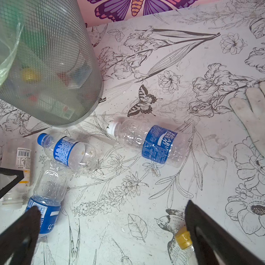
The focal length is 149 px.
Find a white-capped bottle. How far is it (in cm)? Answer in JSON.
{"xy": [152, 143], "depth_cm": 27.3}
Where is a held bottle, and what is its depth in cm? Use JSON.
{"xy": [17, 161], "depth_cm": 37.3}
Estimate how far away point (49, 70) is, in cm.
24.0
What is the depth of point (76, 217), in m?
0.319
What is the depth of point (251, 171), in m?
0.274
